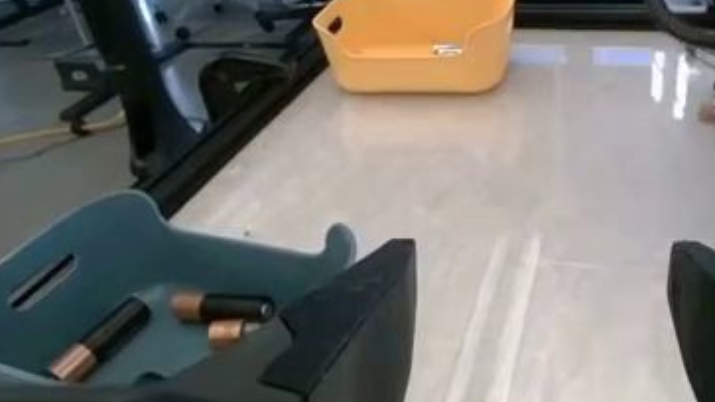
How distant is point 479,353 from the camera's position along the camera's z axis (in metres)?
0.280

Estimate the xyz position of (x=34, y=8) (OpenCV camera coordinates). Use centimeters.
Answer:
(-170.3, -103.7, 366.8)

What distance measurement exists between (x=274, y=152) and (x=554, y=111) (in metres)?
0.199

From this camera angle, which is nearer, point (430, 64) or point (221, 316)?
point (221, 316)

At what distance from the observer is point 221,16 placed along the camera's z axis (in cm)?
333.4

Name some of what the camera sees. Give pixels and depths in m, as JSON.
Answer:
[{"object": "blue bin", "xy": [18, 288], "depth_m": 0.308}, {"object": "orange bin", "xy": [418, 32], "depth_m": 0.545}]

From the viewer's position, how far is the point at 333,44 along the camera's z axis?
0.491 meters

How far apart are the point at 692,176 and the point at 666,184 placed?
0.018 metres

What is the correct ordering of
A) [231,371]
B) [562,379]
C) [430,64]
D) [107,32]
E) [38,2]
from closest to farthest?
[231,371] < [562,379] < [430,64] < [107,32] < [38,2]

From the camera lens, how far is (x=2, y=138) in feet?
8.528

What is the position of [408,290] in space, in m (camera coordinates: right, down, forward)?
(0.008, 0.013, 0.097)

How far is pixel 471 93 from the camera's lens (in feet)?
1.571

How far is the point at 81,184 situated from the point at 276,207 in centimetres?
198.3

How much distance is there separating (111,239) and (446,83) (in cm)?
25.5

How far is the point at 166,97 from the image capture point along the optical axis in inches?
85.69

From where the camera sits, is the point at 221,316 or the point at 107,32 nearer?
the point at 221,316

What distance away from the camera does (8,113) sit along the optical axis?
278.2cm

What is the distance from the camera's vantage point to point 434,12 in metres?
0.534
